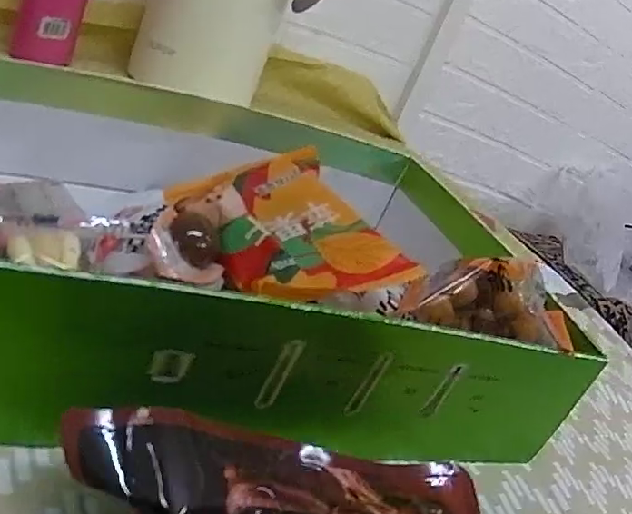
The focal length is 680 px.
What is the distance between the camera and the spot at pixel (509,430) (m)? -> The depth is 0.297 meters.
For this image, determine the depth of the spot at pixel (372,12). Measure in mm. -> 813 millimeters.
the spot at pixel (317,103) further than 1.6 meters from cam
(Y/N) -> N
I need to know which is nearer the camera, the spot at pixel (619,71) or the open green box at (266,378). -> The open green box at (266,378) is the nearer one.
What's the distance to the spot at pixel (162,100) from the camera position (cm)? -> About 37.0 centimeters.
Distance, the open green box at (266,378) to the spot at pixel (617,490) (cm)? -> Best guess: 24.1 centimeters.
